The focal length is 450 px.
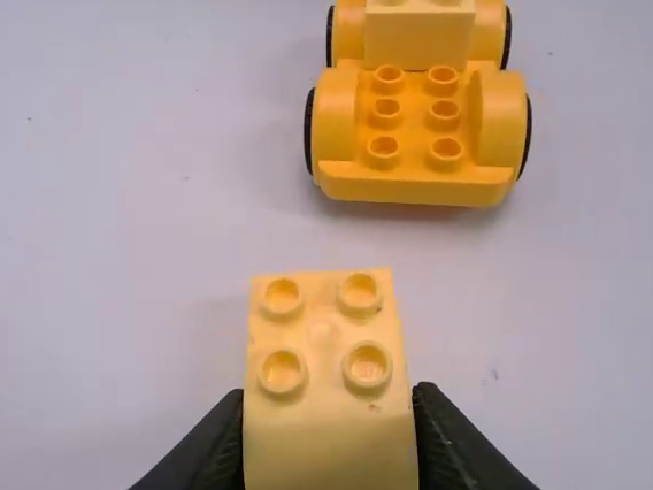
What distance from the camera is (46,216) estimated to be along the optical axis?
14.5 cm

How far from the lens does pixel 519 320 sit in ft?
0.370

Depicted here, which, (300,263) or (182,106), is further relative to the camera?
(182,106)

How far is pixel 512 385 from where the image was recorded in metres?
0.104

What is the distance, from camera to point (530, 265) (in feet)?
0.400

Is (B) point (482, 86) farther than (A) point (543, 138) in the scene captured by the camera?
No

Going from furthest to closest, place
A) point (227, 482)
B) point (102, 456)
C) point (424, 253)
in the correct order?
point (424, 253) → point (102, 456) → point (227, 482)

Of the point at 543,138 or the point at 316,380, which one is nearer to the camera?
the point at 316,380

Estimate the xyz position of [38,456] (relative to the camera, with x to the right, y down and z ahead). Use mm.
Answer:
(-66, 48, 102)

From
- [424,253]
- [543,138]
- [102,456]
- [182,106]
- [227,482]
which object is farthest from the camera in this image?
[182,106]

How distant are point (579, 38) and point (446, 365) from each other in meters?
0.154

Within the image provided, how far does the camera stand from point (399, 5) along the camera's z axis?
12.9 centimetres

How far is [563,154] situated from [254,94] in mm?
113

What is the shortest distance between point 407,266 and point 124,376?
0.258 ft

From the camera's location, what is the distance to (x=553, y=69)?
0.171m

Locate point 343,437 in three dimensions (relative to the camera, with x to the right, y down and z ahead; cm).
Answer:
(0.3, 3.4, 7.9)

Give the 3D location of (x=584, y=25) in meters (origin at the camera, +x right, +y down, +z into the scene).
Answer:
(0.109, -0.092, 0.186)

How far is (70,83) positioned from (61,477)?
0.156m

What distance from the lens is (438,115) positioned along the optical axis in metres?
0.121

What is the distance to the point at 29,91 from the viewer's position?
186 millimetres

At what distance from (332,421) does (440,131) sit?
82 mm

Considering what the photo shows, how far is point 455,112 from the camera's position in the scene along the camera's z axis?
125 millimetres
